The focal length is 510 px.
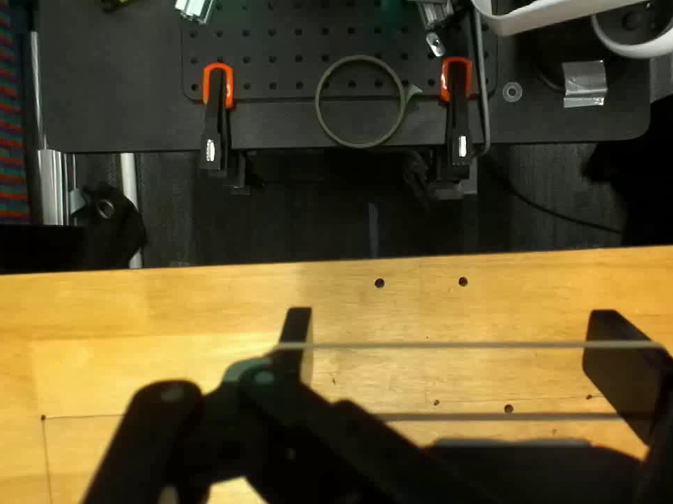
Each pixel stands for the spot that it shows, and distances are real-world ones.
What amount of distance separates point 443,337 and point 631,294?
0.182 meters

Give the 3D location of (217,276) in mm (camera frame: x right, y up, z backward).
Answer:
(-115, -24, -502)

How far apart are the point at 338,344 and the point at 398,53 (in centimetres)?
30.9

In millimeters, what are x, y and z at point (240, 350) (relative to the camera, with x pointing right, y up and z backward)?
(-93, -96, -502)

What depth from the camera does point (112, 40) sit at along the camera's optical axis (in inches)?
22.49

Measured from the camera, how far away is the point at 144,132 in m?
0.573

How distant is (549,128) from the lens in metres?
0.545

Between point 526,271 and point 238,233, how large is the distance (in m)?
0.851

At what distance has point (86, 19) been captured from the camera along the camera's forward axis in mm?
572

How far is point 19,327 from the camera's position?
1.693 ft

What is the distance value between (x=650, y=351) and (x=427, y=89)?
1.496 feet

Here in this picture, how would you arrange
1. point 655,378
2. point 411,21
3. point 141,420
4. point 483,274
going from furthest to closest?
point 411,21
point 483,274
point 655,378
point 141,420

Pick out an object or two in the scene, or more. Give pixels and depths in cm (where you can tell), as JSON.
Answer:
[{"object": "rubber band", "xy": [450, 345]}, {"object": "ring", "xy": [363, 144]}, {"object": "wooden table", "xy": [148, 308], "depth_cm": 50.7}, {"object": "black bench", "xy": [120, 106], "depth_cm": 57.3}]

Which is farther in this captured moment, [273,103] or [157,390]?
[273,103]

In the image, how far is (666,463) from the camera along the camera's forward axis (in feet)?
0.260

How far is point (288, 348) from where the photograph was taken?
0.130 metres

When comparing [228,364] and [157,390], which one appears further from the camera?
[228,364]

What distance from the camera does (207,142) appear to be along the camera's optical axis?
54.2cm
